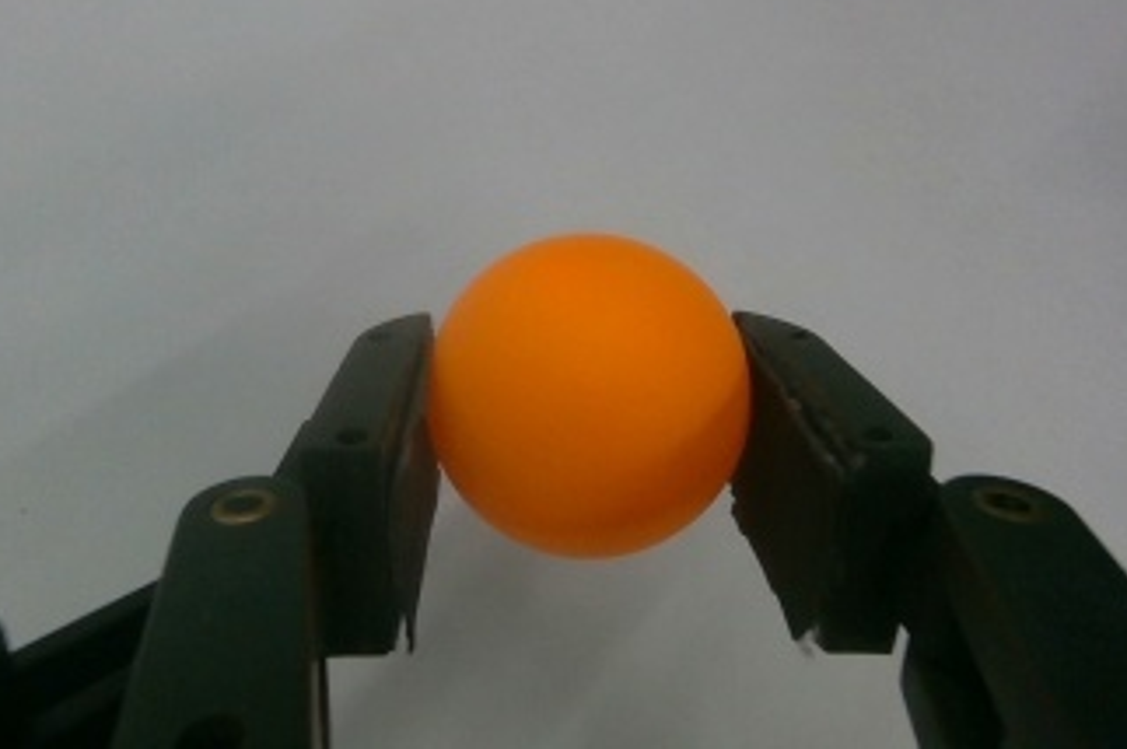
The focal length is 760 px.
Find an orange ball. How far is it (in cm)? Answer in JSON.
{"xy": [586, 418], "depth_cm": 7.1}
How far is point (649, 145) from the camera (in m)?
0.205
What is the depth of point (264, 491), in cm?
7.1
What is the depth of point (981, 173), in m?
0.230
